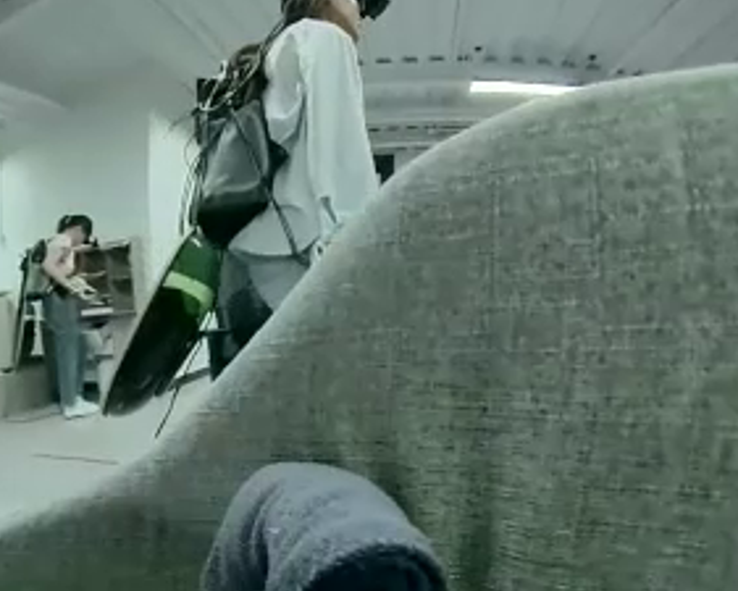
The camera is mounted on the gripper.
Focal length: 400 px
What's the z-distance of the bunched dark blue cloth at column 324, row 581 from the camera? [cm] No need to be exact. 6
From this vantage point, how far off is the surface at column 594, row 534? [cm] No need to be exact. 8
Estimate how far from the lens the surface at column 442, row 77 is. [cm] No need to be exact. 342
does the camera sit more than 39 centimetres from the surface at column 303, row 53 yes
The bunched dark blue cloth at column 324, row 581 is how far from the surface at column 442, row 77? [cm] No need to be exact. 395
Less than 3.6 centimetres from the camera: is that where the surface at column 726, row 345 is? no
